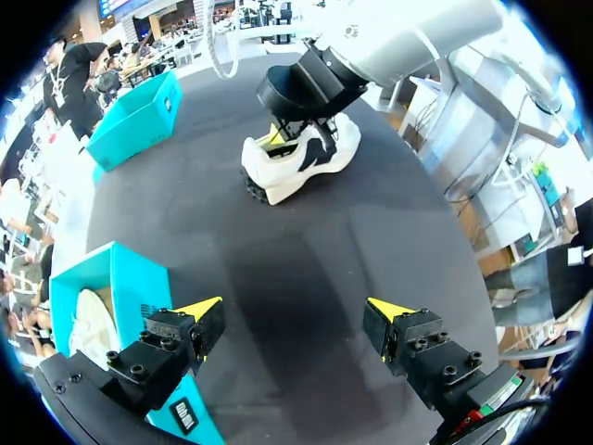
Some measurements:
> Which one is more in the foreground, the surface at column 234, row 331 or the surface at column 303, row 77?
It looks like the surface at column 303, row 77 is nearer.
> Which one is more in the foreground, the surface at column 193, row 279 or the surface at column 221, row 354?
It looks like the surface at column 221, row 354 is nearer.
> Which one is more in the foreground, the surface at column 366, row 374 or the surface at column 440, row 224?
It looks like the surface at column 366, row 374 is nearer.
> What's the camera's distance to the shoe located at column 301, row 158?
31.0 centimetres.
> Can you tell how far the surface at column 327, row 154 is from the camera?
Roughly 34.5 centimetres from the viewpoint.
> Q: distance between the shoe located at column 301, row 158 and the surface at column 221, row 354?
~34.9 centimetres
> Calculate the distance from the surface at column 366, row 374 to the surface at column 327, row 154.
Somewhere around 39.5 centimetres.
